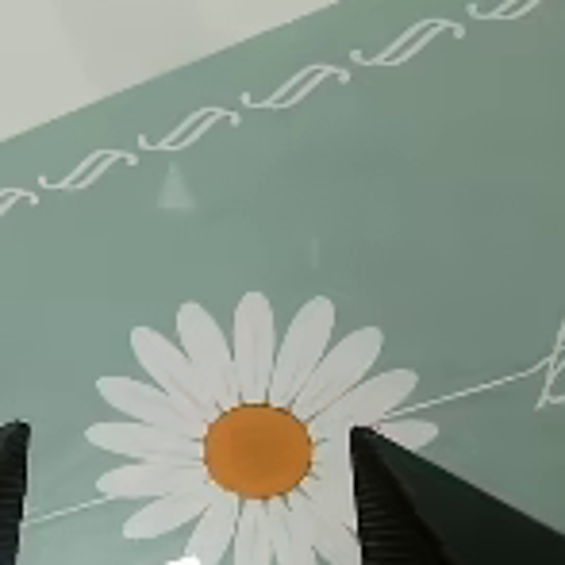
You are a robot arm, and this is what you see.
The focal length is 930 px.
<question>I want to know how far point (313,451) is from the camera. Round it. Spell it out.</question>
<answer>thirty-two centimetres</answer>
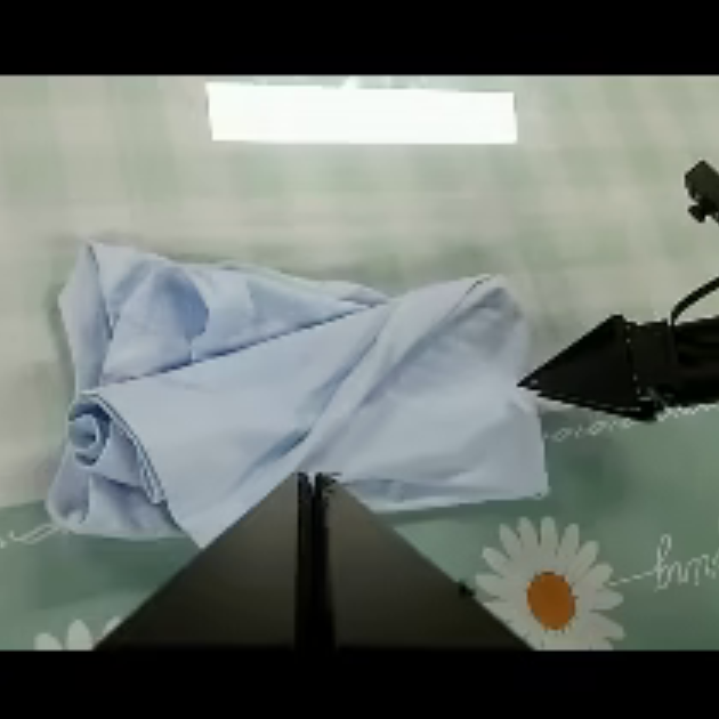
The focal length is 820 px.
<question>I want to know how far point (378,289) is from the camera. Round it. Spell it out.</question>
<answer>sixty-one centimetres</answer>
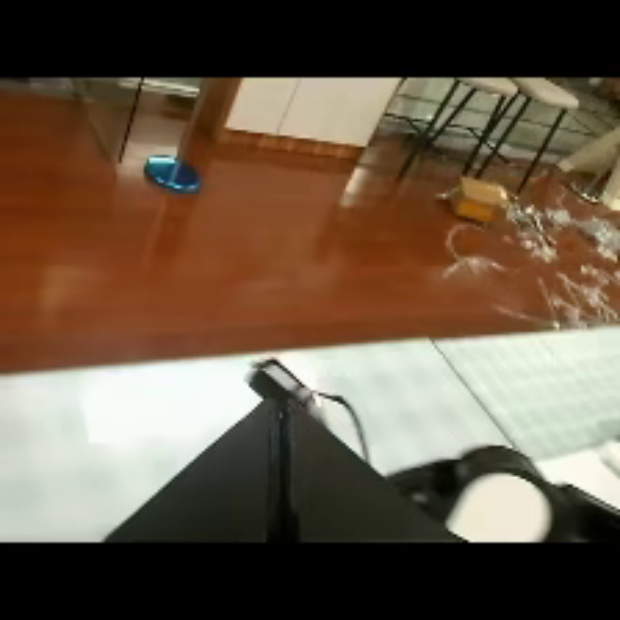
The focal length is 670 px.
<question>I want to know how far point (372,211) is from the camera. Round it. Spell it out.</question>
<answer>three hundred nine centimetres</answer>
